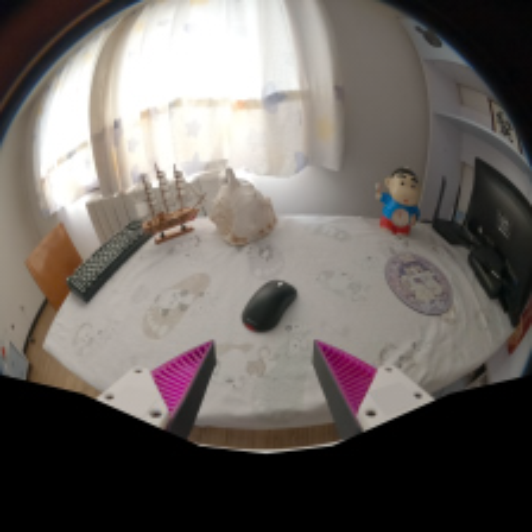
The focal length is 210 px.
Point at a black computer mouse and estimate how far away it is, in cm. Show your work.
Location: (267, 307)
Edges: (255, 296), (280, 313)
Size in pixels = √((280 − 255)² + (313 − 296)²) = 30 px
True size ≈ 5.6 cm
Depth = focal length × true size / size in pixels = 210 × 5.6 / 30 = 39.2 cm
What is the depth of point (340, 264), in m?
0.487
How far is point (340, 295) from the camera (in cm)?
41.1
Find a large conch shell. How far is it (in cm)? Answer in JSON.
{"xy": [241, 212], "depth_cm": 52.4}
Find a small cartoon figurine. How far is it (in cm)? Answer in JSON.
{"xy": [400, 212], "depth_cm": 54.1}
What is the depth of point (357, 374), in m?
0.099
